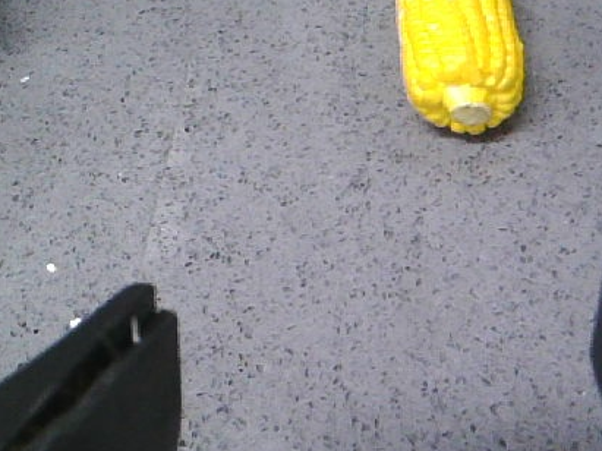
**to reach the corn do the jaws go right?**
Yes

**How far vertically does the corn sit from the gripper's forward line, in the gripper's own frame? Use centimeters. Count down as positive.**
-0.3

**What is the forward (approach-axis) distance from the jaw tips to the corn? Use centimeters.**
18.1

